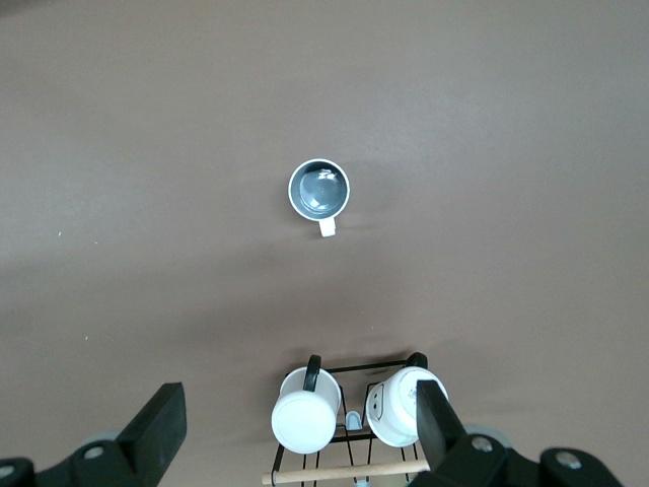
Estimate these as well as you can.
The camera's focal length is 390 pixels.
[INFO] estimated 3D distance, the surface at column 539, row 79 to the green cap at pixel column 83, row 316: not in this picture
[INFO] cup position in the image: column 320, row 190
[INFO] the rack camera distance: 20.8 inches
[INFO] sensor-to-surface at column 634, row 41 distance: 22.2 inches
